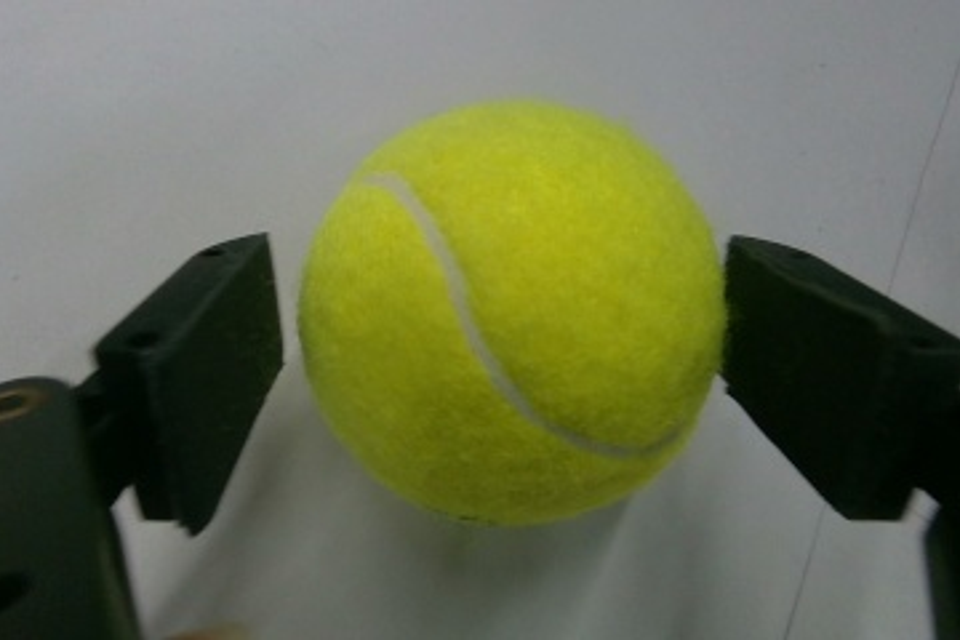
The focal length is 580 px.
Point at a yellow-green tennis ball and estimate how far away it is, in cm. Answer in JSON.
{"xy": [510, 321], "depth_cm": 6.4}
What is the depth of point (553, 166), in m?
0.069
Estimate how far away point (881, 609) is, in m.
0.120
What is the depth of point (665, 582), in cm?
11.4
